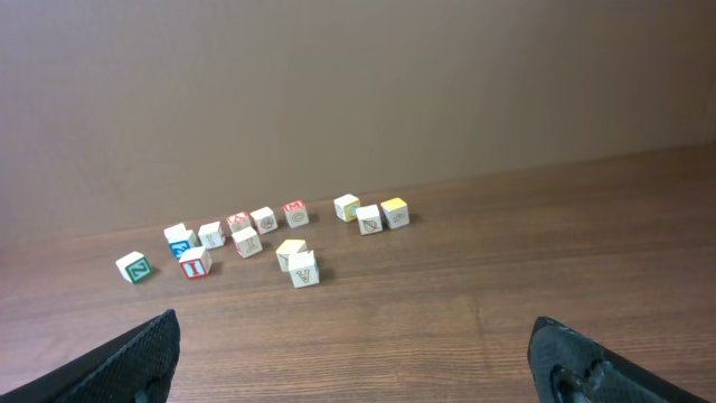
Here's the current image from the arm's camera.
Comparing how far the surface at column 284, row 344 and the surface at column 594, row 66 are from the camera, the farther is the surface at column 594, row 66.
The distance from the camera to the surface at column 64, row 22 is 54 cm.
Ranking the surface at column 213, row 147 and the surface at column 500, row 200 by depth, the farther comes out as the surface at column 213, row 147.
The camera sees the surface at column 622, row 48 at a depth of 52 cm.
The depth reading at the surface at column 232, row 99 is 58 cm.
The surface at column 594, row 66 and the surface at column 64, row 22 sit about 80 cm from each other.
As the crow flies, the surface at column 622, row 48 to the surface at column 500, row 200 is 28 cm.
